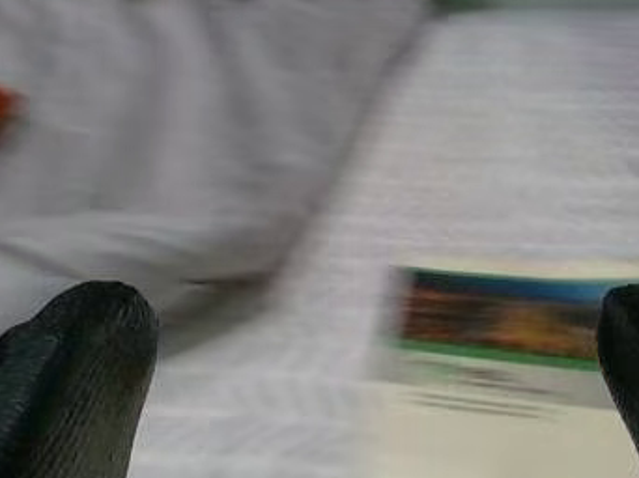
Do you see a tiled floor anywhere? No
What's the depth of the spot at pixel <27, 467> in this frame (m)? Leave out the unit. 0.062
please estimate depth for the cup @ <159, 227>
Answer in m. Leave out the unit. No cup in view
